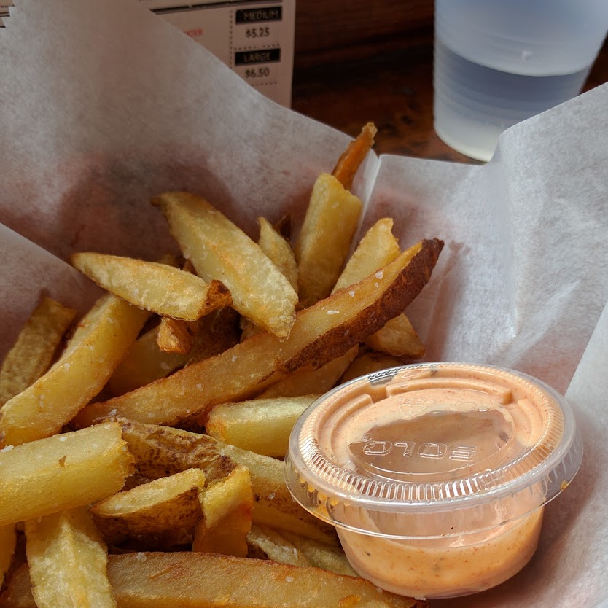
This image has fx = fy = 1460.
**Let's figure out how wide the plastic sauce cup near (x=434, y=472) is. I need it in centimetres. Digits only.**
6.8

**From where this photo was taken, how far away is the plastic sauce cup near (x=434, y=472), in centimetres? Digits only.**
33.2

